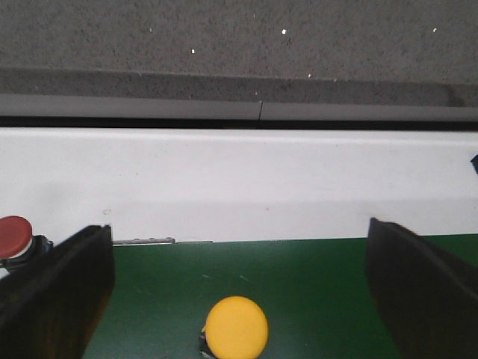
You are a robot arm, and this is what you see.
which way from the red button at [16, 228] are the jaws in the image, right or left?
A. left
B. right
B
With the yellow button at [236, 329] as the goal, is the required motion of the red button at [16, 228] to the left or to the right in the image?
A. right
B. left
A
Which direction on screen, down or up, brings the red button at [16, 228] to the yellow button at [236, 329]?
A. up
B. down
B
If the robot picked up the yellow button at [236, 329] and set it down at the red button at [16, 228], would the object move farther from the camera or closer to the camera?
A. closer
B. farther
B
